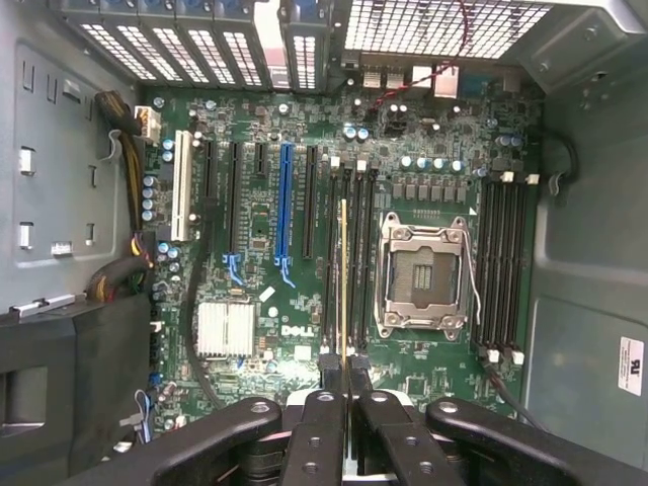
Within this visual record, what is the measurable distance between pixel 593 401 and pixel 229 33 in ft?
1.051

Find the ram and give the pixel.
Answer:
(344, 272)

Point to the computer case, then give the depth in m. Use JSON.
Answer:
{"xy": [582, 203], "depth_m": 0.279}

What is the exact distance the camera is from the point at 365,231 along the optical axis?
32.5 cm

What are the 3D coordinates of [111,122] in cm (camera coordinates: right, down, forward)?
(-14.0, -8.3, 26.2)

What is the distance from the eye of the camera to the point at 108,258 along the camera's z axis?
11.36 inches

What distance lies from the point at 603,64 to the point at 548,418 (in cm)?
24.9

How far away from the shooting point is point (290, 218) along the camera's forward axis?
0.324 m

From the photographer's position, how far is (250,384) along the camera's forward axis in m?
0.330

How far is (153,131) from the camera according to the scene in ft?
1.004

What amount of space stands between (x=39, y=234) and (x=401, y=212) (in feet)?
0.807

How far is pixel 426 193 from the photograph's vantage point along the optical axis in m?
0.322

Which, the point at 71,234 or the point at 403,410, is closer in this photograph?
the point at 403,410

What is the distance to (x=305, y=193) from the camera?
0.324m

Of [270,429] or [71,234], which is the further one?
[71,234]

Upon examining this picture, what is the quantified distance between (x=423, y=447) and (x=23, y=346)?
0.200m

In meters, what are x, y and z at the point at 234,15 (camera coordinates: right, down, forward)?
(-0.048, -0.125, 0.213)

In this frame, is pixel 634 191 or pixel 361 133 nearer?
pixel 634 191

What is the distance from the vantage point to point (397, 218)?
325 mm
